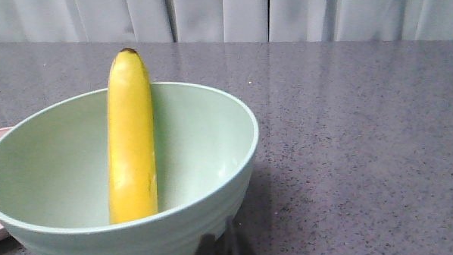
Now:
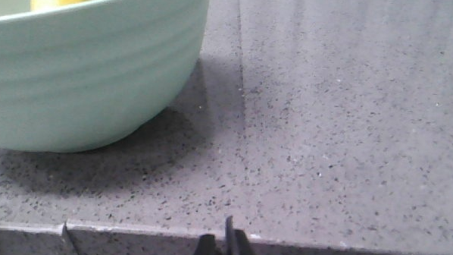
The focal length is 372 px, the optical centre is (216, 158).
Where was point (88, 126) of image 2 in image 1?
out of view
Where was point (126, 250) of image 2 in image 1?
out of view
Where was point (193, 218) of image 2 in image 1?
out of view
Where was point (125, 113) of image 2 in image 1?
out of view
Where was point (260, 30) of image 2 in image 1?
[292, 131]
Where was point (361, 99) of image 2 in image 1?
[378, 227]
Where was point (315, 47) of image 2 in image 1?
[340, 158]
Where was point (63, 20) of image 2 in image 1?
[154, 224]
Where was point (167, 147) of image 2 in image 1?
out of view
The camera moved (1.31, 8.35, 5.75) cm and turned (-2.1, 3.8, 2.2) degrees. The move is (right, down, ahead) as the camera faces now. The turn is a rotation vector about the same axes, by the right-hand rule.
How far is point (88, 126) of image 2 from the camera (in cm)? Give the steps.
In image 1: out of view, so can't triangulate
Depth by eye ≈ 19.0 cm
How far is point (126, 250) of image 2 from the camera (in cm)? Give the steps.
In image 1: out of view, so can't triangulate
Depth by eye ≈ 18.8 cm
